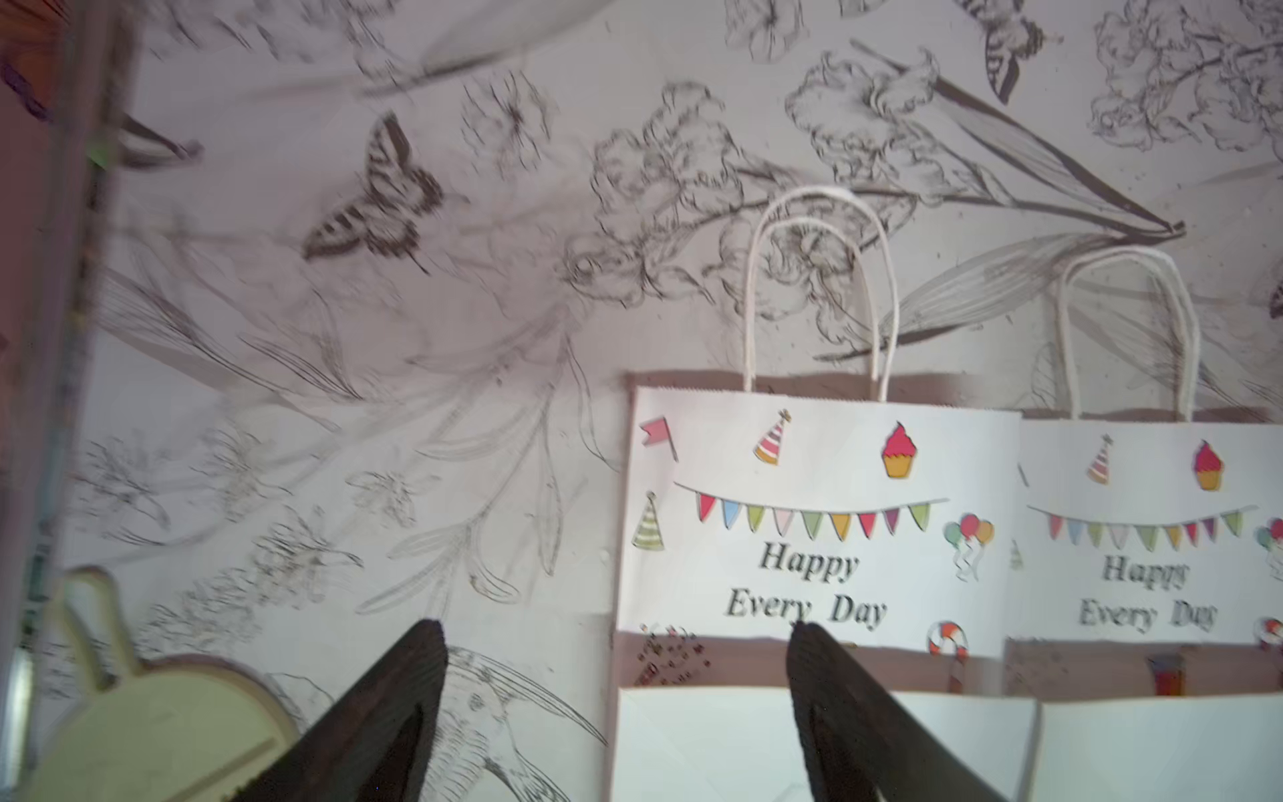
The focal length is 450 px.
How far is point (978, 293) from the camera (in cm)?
27.6
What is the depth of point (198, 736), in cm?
21.9
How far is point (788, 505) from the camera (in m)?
0.250
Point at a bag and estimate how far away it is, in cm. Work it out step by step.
Position in the image: (835, 513)
Edge pixels: (632, 433), (1017, 445)
Apparent size = √((1017 - 632)² + (445 - 433)²) = 385 px
True size ≈ 22.6 cm
Distance from the camera = focal length × true size / apparent size = 450 × 22.6 / 385 = 26.4 cm
